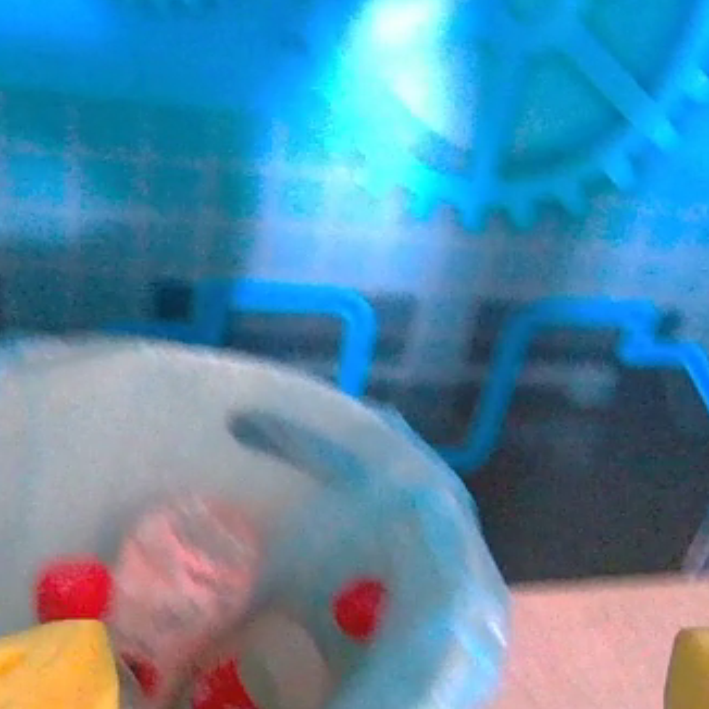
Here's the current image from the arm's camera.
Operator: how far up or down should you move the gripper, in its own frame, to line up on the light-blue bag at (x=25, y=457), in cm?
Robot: 15.7 cm down.
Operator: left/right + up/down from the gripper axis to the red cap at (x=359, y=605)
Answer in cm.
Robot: 1.4 cm left and 22.3 cm down.
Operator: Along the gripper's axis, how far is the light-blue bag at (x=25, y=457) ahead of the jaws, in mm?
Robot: 275 mm.
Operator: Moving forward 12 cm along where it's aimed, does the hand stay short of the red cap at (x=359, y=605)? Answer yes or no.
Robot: Yes.
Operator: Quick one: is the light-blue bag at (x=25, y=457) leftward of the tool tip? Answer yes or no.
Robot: Yes.
